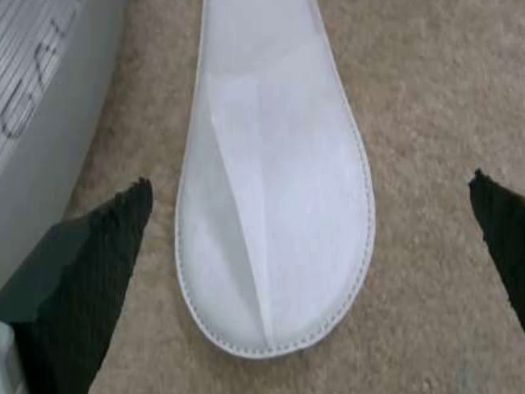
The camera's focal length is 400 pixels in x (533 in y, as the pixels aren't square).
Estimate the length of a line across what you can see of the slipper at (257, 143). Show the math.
True size ≈ 10.7 cm
Edges: (186, 143), (363, 143)
Size in the image = 363 - 186 = 177 px
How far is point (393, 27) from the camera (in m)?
0.27
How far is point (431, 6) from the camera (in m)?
0.27
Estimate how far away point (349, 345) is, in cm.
18.0
